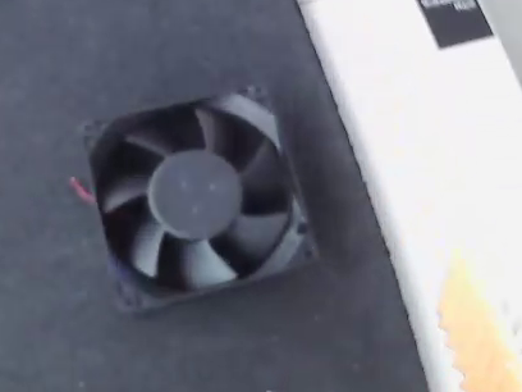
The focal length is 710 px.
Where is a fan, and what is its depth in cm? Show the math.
Pixel: (198, 206)
Opposite edges: (102, 221), (288, 171)
Span in the image = √((288 − 102)² + (221 − 171)²) = 193 px
Actual span ≈ 8.9 cm
Depth = focal length × actual span ÷ span in the image = 710 × 8.9 ÷ 193 = 32.7 cm
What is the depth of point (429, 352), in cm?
33.9
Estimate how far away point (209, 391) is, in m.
0.32
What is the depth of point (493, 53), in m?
0.40
